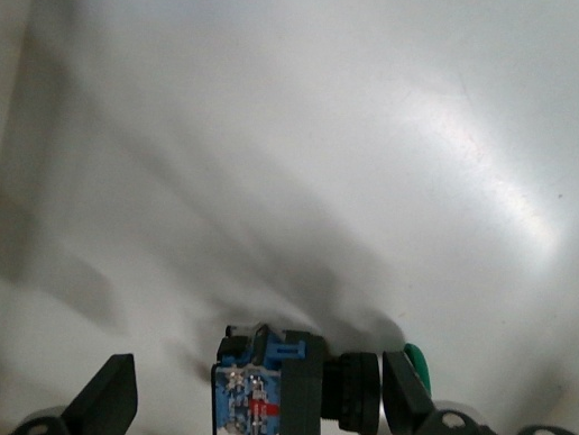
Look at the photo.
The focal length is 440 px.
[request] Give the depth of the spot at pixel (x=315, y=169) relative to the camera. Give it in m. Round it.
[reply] 0.16 m
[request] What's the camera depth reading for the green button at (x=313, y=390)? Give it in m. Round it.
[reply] 0.15 m
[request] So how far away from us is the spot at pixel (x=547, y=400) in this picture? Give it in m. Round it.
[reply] 0.19 m
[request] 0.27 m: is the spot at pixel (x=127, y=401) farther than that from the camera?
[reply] no
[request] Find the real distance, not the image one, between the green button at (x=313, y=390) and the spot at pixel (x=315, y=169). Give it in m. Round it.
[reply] 0.08 m
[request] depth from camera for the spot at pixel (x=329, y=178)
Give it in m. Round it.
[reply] 0.16 m
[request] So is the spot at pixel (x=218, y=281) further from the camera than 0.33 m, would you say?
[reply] no
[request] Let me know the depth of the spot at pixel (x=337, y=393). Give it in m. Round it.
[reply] 0.16 m
